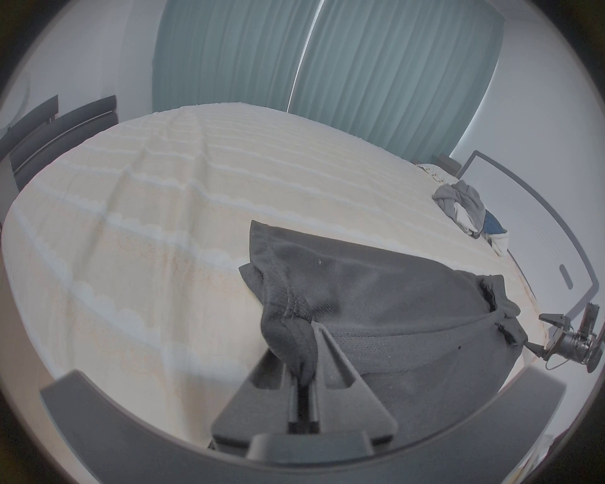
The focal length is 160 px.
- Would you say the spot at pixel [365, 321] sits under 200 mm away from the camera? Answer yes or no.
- yes
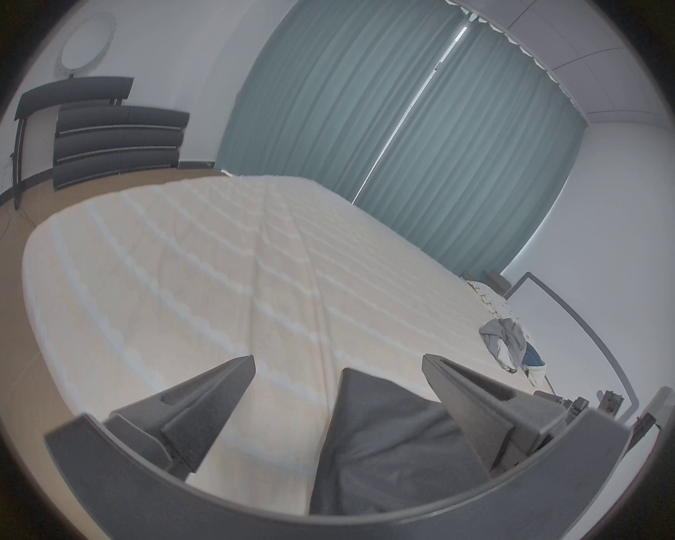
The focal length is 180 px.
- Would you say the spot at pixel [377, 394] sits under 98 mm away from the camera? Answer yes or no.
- no
